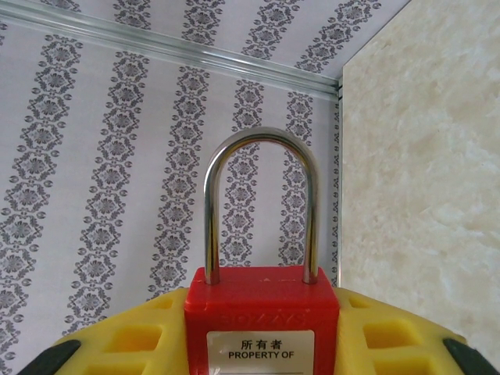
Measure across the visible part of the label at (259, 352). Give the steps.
Actual size ≈ 2.7 cm
Edges: (208, 352), (313, 352)
Apparent size = 313 − 208 = 105 px
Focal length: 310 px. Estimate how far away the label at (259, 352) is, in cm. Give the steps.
Depth = focal length × actual size ÷ apparent size = 310 × 2.7 ÷ 105 = 8.0 cm
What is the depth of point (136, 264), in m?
0.598
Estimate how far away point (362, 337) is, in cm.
6.5
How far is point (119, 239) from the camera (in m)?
0.597
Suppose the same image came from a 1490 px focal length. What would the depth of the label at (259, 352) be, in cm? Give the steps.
Depth = focal length × actual size ÷ apparent size = 1490 × 2.7 ÷ 105 = 38.3 cm
